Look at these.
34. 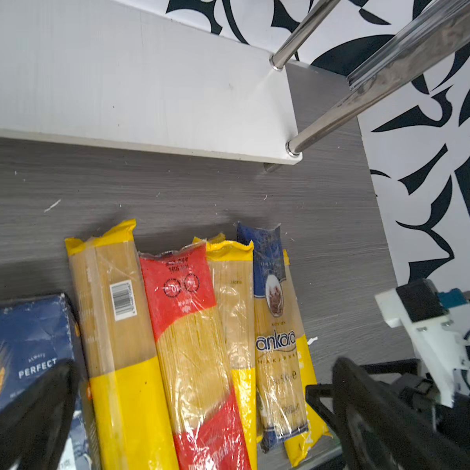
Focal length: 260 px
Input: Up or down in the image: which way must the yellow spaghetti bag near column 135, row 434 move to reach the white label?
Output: up
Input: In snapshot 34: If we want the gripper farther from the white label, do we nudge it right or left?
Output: right
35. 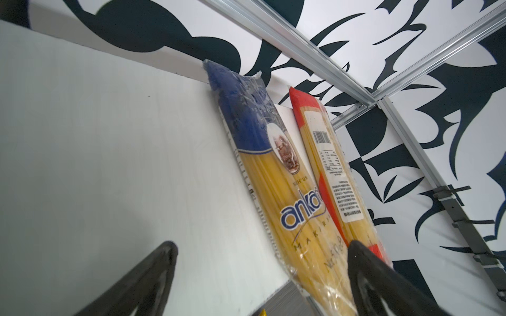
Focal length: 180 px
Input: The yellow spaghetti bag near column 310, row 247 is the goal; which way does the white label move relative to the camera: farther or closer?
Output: closer
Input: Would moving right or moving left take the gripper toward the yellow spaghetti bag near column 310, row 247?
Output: right
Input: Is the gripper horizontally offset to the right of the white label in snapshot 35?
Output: No.
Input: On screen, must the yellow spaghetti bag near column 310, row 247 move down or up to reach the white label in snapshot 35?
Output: up
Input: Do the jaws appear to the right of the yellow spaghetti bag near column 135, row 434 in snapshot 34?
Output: Yes.
